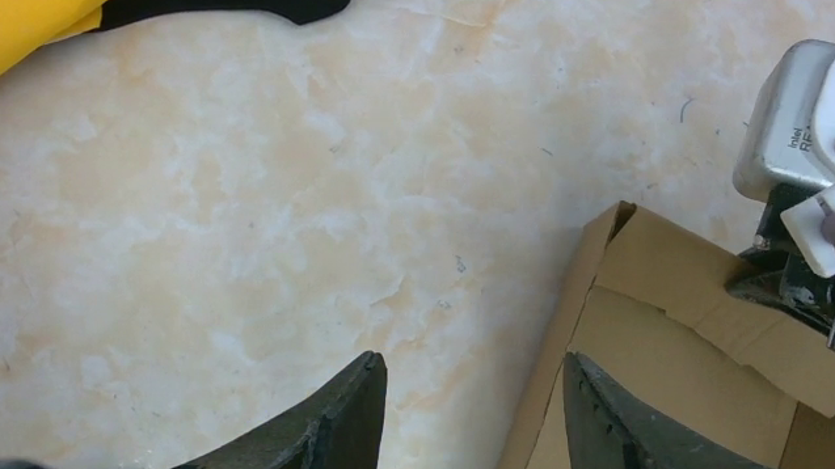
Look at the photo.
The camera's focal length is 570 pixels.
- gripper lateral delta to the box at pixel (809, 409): 206 millimeters right
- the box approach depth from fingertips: 88 millimeters
